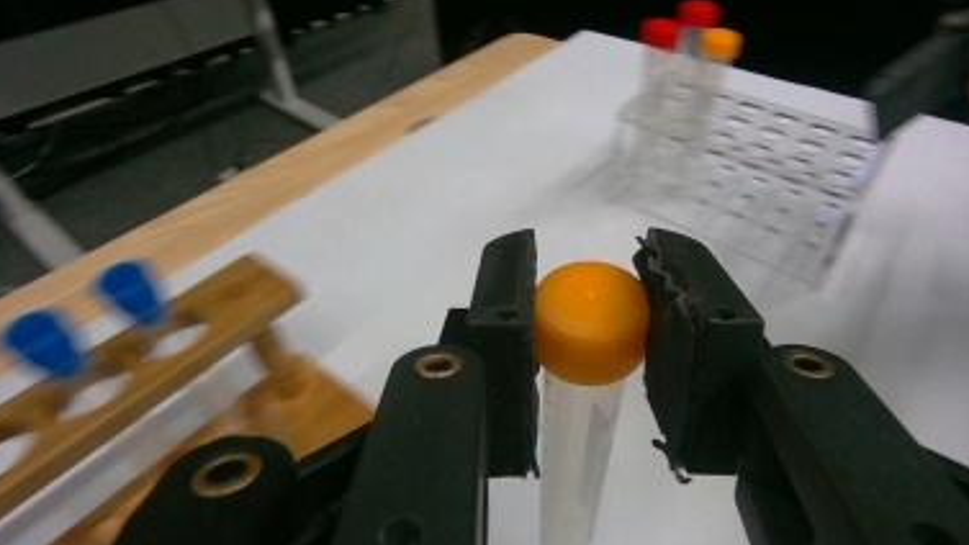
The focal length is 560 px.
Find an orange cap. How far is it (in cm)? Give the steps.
Position in the image: (592, 314)
Edges: (592, 263), (592, 384)
Span in pixels = 384 - 263 = 121 px
Physical span ≈ 2.1 cm
Distance = focal length × physical span / span in pixels = 560 × 2.1 / 121 = 9.7 cm
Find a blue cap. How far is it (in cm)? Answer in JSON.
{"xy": [34, 335], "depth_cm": 16.1}
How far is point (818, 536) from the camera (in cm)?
5.5
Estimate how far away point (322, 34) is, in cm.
222.8
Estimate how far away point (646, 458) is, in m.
0.262
